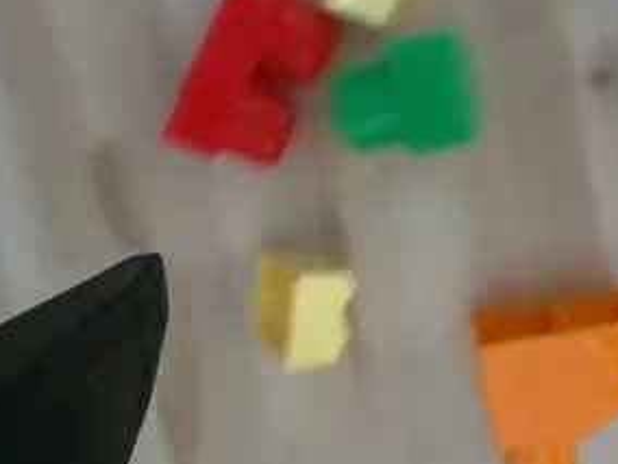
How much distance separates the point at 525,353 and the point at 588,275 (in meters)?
0.047

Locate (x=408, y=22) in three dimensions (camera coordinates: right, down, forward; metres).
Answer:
(0.035, -0.073, 0.242)

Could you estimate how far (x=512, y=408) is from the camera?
23.0 cm

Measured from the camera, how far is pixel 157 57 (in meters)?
0.257

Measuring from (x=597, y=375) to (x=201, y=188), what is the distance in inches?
5.91

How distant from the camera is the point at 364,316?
26.6 cm

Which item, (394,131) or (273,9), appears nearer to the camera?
(394,131)

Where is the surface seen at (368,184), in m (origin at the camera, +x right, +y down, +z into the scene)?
(0.022, -0.017, 0.256)

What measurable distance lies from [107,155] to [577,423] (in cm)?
18.8

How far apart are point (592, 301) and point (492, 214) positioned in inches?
1.86

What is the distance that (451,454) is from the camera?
273 millimetres

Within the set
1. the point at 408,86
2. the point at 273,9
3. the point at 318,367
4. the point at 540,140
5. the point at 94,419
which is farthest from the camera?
the point at 318,367

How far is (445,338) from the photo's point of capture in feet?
0.866

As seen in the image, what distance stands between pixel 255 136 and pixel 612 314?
13.3cm

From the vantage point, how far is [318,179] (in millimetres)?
258

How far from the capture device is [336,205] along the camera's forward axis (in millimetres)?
259

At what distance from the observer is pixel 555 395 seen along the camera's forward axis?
22.7cm

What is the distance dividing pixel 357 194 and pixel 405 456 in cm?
10.1

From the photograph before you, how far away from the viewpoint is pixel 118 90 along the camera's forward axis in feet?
0.856

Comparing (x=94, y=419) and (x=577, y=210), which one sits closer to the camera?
(x=94, y=419)

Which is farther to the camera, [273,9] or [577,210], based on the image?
[577,210]

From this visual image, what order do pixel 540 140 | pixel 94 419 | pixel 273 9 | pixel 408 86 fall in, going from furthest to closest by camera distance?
pixel 540 140 > pixel 273 9 > pixel 408 86 > pixel 94 419

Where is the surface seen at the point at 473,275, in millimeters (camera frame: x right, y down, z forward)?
(60, 16, 258)
